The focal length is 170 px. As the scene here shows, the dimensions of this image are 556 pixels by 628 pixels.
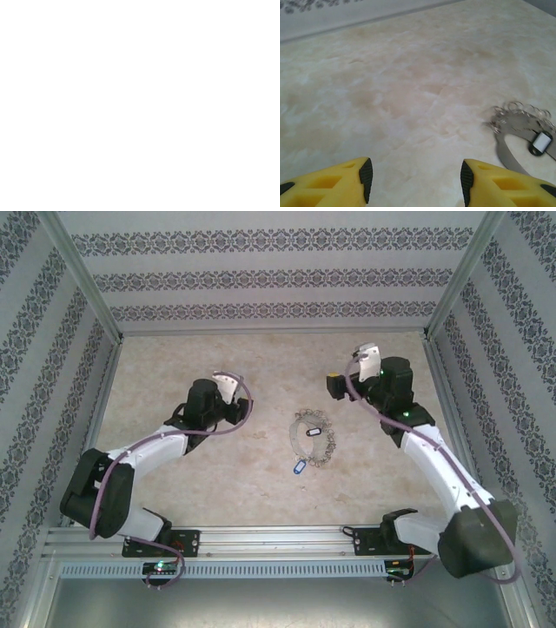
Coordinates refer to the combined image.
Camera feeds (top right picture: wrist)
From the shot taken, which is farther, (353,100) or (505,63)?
(505,63)

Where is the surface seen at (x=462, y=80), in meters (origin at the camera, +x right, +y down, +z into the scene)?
(0.092, -0.047, 0.328)

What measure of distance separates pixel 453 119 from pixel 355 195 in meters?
0.220

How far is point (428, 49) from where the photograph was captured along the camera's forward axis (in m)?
0.373

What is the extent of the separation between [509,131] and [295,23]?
0.477 metres

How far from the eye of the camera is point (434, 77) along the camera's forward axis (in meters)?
0.326

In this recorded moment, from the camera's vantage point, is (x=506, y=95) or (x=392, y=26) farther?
(x=392, y=26)

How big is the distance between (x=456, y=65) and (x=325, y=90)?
10.01 inches

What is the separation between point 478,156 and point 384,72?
0.218m

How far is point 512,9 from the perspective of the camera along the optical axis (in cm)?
52.1

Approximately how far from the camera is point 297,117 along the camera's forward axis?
0.841 ft

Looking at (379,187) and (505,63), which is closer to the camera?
(379,187)

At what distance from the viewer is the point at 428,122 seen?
26.9cm

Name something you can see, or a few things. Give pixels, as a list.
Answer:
- keyring (515, 128)

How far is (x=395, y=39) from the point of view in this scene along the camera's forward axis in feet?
1.264

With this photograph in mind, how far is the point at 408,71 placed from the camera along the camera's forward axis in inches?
13.02

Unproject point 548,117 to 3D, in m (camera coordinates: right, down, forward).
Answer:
(0.233, 0.021, 0.293)

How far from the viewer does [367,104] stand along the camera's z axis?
0.280 meters
